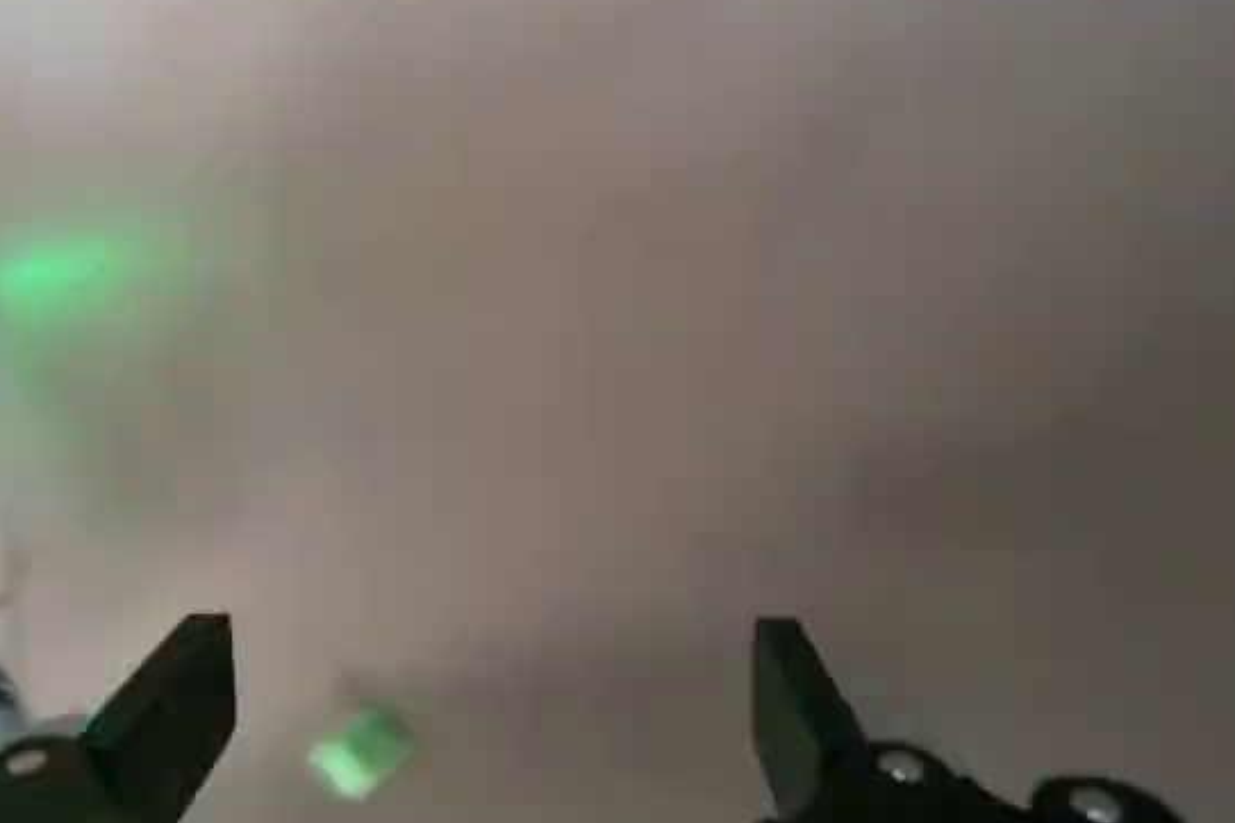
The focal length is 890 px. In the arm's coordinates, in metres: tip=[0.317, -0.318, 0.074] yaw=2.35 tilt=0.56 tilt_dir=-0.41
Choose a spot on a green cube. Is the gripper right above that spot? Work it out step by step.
Green cube: at (362, 753)
Spot straight below the gripper: (674, 463)
Offset right in the picture: about -0.119 m
Offset up in the picture: about -0.151 m
Picture right, in the arm's axes = (cos(yaw), sin(yaw)) = (cos(2.35), sin(2.35)) = (-0.703, 0.711)
Picture up, in the arm's axes = (-sin(yaw), cos(yaw)) = (-0.711, -0.703)
Move = offset right * picture right + offset up * picture up = -0.119 * (-0.703, 0.711) + (-0.151) * (-0.711, -0.703) = (0.191, 0.022) m
New position = tip + move = (0.317, -0.318) + (0.191, 0.022) = (0.508, -0.296) m
Distance to move = sqrt(0.191^2 + 0.022^2) = 0.192 m
Lined up (within 0.02 m)? 0.192 >= 0.02, so no
